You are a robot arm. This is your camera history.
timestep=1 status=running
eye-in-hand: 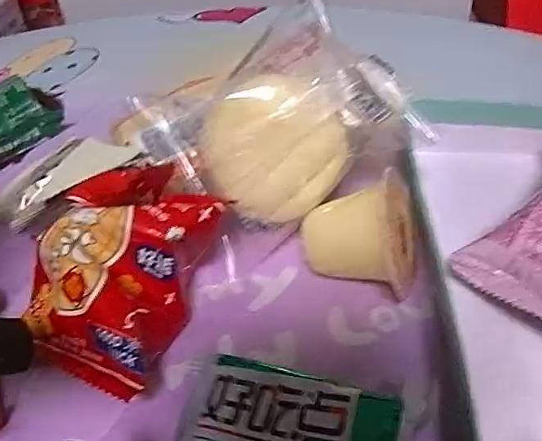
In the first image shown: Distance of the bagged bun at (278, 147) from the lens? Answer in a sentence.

From where the picture was taken, the bagged bun at (278, 147) is about 18.1 cm away.

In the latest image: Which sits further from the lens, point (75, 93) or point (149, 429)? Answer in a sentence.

From the camera's viewpoint, the farther of point (149, 429) and point (75, 93) is point (75, 93).

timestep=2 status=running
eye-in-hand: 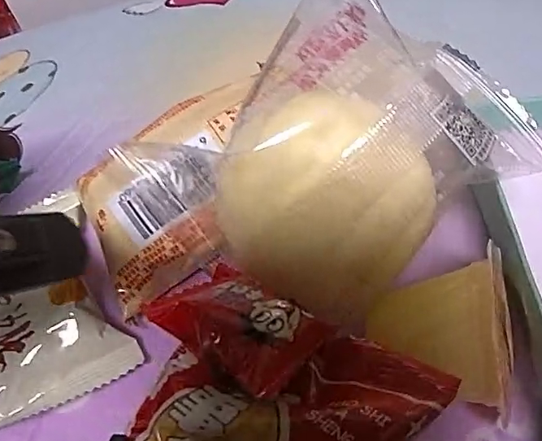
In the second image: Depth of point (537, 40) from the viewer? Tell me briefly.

Point (537, 40) sits 23.8 cm from the camera.

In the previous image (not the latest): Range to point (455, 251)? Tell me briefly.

The distance between the lens and point (455, 251) is 17.9 cm.

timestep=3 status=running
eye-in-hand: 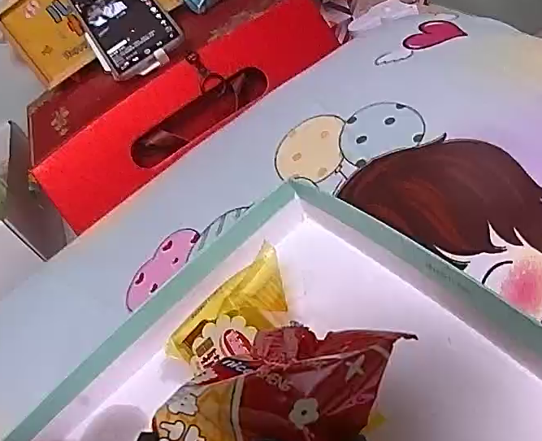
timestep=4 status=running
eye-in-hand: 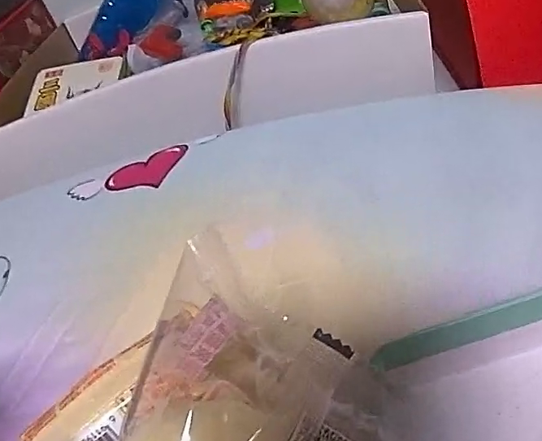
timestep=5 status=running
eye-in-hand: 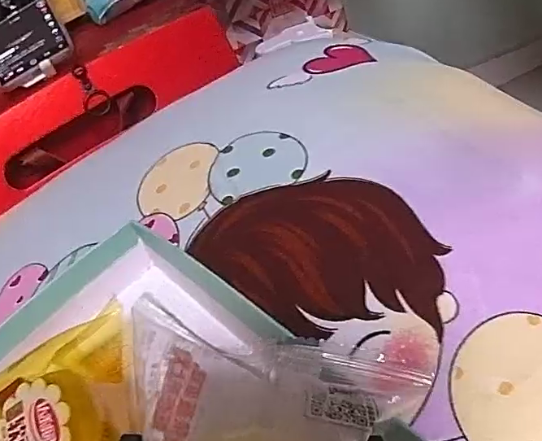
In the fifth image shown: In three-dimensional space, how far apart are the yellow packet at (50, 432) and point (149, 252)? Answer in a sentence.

The straight-line distance between the yellow packet at (50, 432) and point (149, 252) is 11.8 cm.

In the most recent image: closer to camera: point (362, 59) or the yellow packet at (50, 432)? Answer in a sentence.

Comparing point (362, 59) and the yellow packet at (50, 432), the smaller distance from the camera belongs to the yellow packet at (50, 432).

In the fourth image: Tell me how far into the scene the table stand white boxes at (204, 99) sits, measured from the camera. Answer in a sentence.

The distance between the camera and the table stand white boxes at (204, 99) comes out to 36.3 cm.

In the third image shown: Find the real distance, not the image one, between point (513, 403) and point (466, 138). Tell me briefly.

As the crow flies, point (513, 403) to point (466, 138) is 16.0 cm.

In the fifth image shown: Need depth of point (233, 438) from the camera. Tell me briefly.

From the lens, point (233, 438) is about 9.3 cm away.

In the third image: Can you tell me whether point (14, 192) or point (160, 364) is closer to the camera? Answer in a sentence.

In the comparison between point (14, 192) and point (160, 364), the closer to the camera is point (160, 364).

